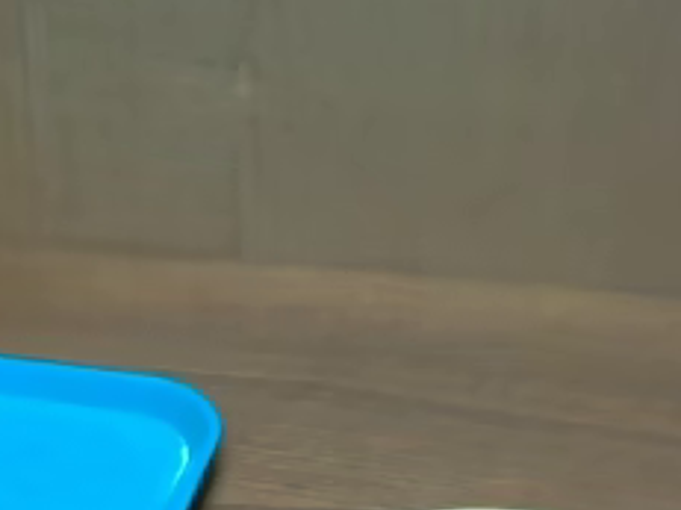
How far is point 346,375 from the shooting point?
1.680 feet

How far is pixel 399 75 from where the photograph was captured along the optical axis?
595 millimetres

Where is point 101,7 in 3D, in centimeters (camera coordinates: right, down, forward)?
(-15.4, -15.9, 60.6)

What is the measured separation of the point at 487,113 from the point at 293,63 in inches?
4.83

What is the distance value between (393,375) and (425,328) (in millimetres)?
58

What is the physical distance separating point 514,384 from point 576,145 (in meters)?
0.166

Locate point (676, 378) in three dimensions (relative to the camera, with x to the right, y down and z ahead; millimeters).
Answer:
(174, 66, 522)

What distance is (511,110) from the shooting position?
1.947ft

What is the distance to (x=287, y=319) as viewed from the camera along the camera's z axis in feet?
1.870

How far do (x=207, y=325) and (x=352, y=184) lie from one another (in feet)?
0.453

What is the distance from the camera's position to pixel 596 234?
24.13 inches

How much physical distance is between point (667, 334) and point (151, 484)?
0.317 meters

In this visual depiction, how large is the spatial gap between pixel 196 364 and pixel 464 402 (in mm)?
144

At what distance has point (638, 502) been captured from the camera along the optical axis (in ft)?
1.375

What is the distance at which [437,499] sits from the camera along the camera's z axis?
414 millimetres

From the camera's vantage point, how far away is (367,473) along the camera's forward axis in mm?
430

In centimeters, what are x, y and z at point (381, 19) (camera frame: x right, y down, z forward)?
(2.3, -14.1, 58.4)

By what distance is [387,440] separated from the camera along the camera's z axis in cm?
45.6
